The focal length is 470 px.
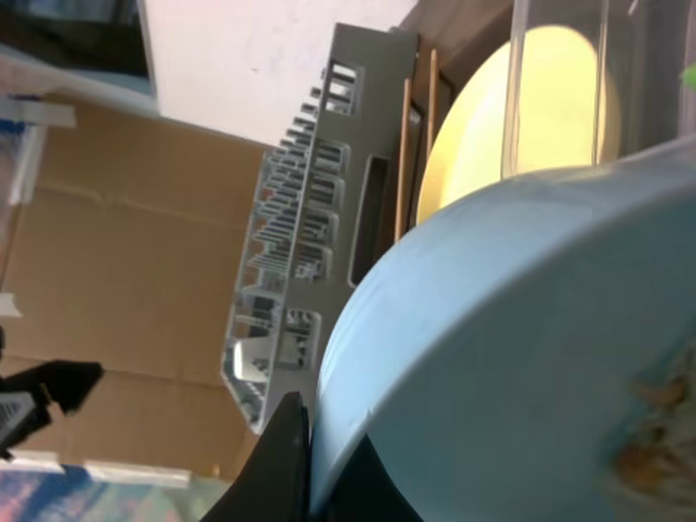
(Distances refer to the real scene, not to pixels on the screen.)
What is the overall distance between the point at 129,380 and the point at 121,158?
1.688 feet

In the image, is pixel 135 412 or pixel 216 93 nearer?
pixel 216 93

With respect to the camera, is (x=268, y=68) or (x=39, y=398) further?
(x=268, y=68)

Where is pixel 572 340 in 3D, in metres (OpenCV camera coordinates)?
(0.053, 0.019, 0.117)

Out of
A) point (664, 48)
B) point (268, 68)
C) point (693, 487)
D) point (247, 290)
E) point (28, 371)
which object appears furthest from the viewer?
point (247, 290)

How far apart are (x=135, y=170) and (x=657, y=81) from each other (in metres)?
1.067

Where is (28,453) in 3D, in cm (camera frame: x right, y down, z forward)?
(-68.9, 41.5, 95.3)

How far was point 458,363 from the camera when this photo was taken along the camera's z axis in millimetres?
111

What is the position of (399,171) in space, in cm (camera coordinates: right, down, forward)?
(5.3, -9.4, 50.4)

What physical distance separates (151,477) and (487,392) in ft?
3.712

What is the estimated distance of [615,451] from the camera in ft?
0.424

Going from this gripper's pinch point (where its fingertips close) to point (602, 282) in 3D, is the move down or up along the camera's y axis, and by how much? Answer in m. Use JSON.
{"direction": "up", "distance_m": 0.030}

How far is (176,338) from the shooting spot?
3.497 feet

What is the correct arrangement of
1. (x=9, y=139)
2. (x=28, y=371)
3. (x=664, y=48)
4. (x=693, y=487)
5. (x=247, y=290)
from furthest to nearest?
(x=9, y=139) > (x=247, y=290) > (x=28, y=371) > (x=664, y=48) > (x=693, y=487)

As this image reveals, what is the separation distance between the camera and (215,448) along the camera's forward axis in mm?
1079

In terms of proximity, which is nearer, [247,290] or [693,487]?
[693,487]

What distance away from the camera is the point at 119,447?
1011mm

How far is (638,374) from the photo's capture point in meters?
0.124

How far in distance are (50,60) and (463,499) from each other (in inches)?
47.17

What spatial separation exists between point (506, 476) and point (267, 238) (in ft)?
2.800

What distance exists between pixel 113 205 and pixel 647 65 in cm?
106.4

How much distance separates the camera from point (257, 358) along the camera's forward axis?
0.649 m

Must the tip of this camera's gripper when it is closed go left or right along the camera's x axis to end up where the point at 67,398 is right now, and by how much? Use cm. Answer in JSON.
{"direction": "left", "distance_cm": 30.0}

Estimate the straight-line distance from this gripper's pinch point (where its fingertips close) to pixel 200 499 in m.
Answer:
1.150

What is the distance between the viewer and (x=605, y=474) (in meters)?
0.129

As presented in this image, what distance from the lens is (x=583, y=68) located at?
0.260 meters

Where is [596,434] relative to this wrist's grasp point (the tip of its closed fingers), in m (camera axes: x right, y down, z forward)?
(0.073, 0.011, 0.034)
